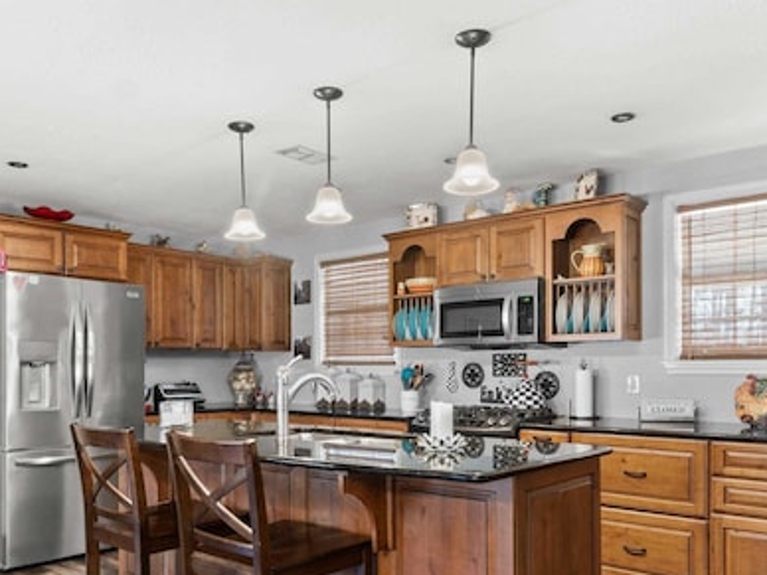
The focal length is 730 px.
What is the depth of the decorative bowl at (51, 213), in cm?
487.9
